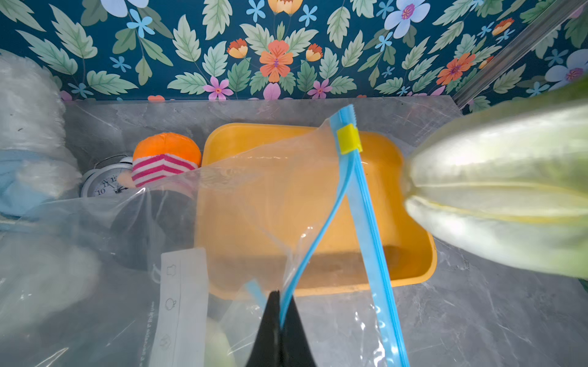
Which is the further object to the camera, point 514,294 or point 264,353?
point 514,294

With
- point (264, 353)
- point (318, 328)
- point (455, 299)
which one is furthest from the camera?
point (455, 299)

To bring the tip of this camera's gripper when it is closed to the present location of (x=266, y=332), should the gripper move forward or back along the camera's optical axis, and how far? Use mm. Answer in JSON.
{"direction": "back", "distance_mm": 26}

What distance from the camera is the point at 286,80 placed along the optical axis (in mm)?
469

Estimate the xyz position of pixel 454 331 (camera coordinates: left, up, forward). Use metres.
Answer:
(-0.278, -0.226, 0.334)

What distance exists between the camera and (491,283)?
38.1cm

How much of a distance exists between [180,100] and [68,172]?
0.890ft

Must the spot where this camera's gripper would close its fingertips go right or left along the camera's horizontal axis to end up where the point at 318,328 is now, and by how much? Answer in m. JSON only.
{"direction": "right", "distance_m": 0.050}

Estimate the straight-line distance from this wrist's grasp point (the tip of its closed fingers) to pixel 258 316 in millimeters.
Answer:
175

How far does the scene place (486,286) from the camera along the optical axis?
37.7 cm

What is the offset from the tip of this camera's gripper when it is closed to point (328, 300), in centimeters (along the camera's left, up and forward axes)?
(-6.9, -11.9, 22.6)

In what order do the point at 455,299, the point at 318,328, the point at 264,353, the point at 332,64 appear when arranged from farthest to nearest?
the point at 332,64, the point at 455,299, the point at 318,328, the point at 264,353

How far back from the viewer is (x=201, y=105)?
1.449 ft

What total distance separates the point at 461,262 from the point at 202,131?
1.823 feet

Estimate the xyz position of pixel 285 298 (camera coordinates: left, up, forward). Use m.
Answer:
(-0.001, -0.045, 0.086)

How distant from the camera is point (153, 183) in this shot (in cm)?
27.2

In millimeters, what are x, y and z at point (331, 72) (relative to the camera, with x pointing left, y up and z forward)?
(-110, 244, 477)

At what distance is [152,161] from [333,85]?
1.416 ft

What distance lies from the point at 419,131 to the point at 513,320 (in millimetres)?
393

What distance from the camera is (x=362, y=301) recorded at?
32.9 centimetres

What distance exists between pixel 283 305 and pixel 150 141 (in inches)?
11.06

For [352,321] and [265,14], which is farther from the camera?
[265,14]

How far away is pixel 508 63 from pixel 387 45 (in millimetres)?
343

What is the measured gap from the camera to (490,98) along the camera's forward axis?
0.571m

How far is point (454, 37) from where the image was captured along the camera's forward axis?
1.516 ft

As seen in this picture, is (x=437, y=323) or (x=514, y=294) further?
(x=514, y=294)

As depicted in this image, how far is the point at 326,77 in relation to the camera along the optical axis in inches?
19.09
